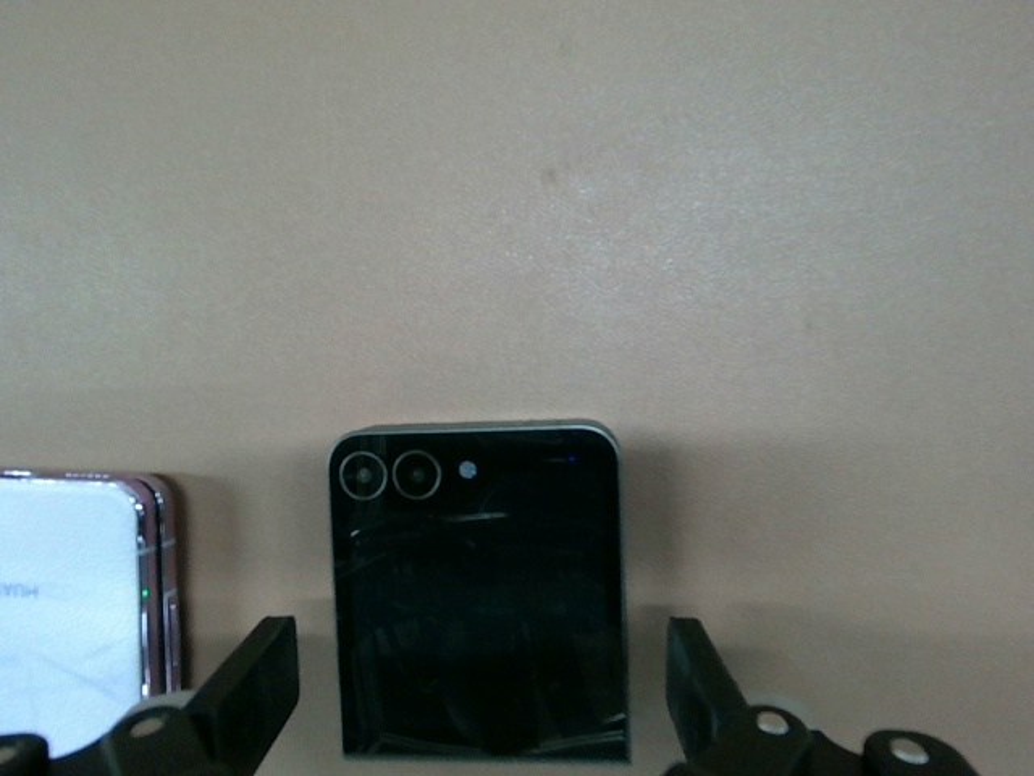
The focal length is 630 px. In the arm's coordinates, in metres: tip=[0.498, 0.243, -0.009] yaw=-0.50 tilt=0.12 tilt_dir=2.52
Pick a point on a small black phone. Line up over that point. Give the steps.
Small black phone: pixel (480, 590)
Where the gripper would land: (482, 631)
Offset right in the picture: about 0.002 m
Offset up in the picture: about 0.017 m
Picture right, in the arm's axes = (cos(yaw), sin(yaw)) = (cos(-0.50), sin(-0.50)) = (0.878, -0.479)
Picture up, in the arm's axes = (-sin(yaw), cos(yaw)) = (0.479, 0.878)
Move = offset right * picture right + offset up * picture up = 0.002 * (0.878, -0.479) + 0.017 * (0.479, 0.878) = (0.010, 0.014) m
Goal = tip + move = (0.498, 0.243) + (0.010, 0.014) = (0.508, 0.257) m
Length of the move = sqrt(0.010^2 + 0.014^2) = 0.017 m
Lined up before moving (within 0.02 m)? 0.017 < 0.02, so yes
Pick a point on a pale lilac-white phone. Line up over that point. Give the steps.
Pale lilac-white phone: pixel (65, 603)
Where the gripper would land: (482, 631)
Offset right in the picture: about -0.105 m
Offset up in the picture: about 0.011 m
Picture right, in the arm's axes = (cos(yaw), sin(yaw)) = (cos(-0.50), sin(-0.50)) = (0.878, -0.479)
Picture up, in the arm's axes = (-sin(yaw), cos(yaw)) = (0.479, 0.878)
Move = offset right * picture right + offset up * picture up = -0.105 * (0.878, -0.479) + 0.011 * (0.479, 0.878) = (-0.087, 0.060) m
Goal = tip + move = (0.498, 0.243) + (-0.087, 0.060) = (0.411, 0.303) m
Length of the move = sqrt((-0.087)^2 + 0.060^2) = 0.106 m
Lined up before moving (within 0.02 m)? 0.106 >= 0.02, so no
